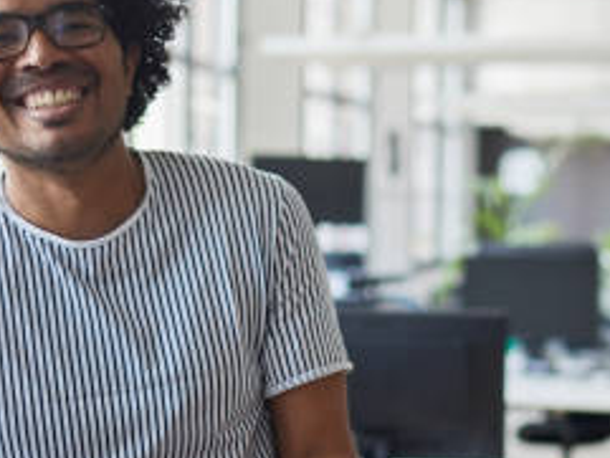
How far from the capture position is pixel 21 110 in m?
1.65

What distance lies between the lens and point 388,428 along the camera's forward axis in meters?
3.28

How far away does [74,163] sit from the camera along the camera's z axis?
1.64m

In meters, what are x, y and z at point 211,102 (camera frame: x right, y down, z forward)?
(-0.56, -0.76, 8.50)

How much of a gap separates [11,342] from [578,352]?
207 inches

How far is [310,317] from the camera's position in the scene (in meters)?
1.68

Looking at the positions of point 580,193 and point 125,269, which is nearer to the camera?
point 125,269

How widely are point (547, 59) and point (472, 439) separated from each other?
4.73 meters

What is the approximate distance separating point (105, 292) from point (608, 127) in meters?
11.8

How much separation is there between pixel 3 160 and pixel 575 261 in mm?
4263

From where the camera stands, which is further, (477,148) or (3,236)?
(477,148)

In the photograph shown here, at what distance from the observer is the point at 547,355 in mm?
6170

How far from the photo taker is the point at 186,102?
8033mm

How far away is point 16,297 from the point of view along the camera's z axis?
5.29 ft

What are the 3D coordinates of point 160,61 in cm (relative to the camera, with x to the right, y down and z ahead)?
(-19, -23, 193)

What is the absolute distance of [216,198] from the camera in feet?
5.57

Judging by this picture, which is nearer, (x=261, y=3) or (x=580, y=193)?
(x=261, y=3)

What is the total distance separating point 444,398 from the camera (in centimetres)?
325

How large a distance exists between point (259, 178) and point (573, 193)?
43.3 feet

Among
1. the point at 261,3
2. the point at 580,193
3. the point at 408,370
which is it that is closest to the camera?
the point at 408,370

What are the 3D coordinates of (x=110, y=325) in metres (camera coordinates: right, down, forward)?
(-0.22, 0.11, 1.60)

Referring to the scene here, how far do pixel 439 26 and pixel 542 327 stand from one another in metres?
7.88

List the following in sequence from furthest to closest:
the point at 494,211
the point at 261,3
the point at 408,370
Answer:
1. the point at 494,211
2. the point at 261,3
3. the point at 408,370
